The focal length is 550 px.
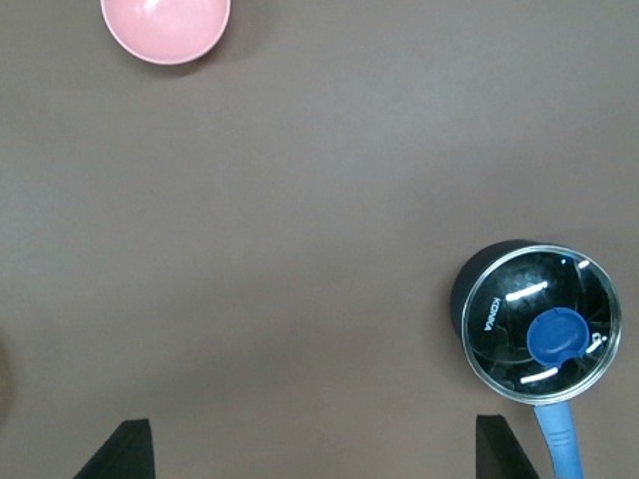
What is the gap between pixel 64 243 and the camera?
2.208ft

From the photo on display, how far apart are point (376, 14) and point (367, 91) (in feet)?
0.288

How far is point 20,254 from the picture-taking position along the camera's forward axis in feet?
2.220

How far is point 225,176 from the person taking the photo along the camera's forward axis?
0.653m

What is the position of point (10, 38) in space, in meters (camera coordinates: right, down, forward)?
(-0.357, -0.233, 0.648)

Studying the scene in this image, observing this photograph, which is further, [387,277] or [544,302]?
[387,277]

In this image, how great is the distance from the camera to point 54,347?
2.258ft

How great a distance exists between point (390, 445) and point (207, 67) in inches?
20.00

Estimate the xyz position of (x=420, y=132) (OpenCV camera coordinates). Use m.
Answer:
(0.119, -0.126, 0.636)

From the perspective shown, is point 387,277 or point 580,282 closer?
point 580,282

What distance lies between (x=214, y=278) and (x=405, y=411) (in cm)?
28.6

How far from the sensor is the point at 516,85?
2.050 feet

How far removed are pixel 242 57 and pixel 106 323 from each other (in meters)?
0.359

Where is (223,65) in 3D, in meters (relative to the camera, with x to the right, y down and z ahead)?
(-0.111, -0.202, 0.639)

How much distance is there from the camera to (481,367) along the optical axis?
1.913 ft

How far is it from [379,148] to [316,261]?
0.153 m

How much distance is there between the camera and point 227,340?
676 mm

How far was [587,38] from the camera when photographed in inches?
24.20

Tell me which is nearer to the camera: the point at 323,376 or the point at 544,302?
the point at 544,302

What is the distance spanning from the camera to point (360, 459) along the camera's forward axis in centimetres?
68.6

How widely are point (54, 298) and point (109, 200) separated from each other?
0.139m
